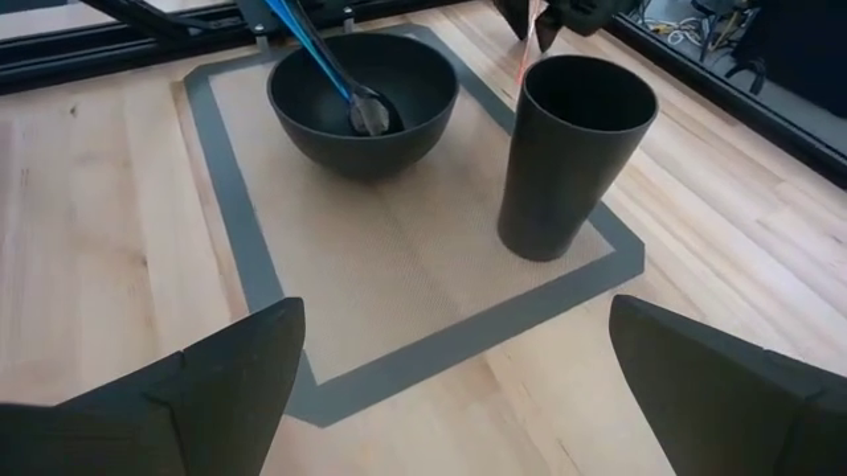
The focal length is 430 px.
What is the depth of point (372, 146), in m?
0.30
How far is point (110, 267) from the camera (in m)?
0.31
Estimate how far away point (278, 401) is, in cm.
9.2
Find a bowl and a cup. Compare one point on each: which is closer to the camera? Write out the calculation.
Bowl: at (363, 158), depth ≈ 31.0 cm
Cup: at (575, 151), depth ≈ 23.6 cm
Comparison: 23.6 < 31.0
Closer to the camera: cup
